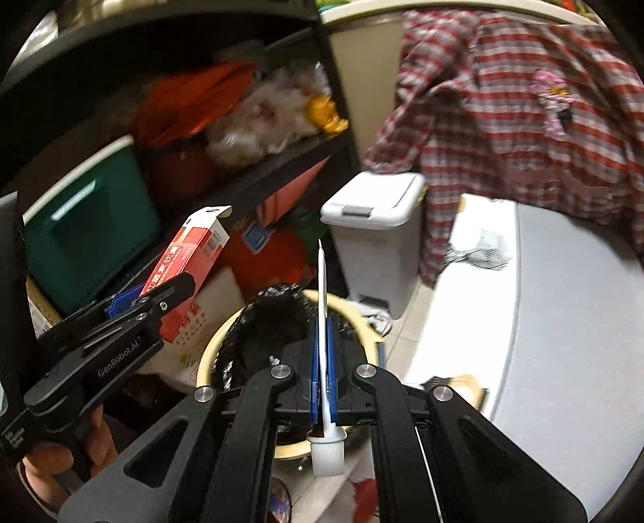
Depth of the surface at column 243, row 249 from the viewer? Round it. 49 cm
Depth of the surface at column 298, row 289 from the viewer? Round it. 38 cm
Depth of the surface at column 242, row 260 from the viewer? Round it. 49 cm
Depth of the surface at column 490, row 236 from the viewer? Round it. 37 cm
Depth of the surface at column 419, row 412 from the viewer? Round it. 6 cm
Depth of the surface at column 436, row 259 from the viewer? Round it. 64 cm
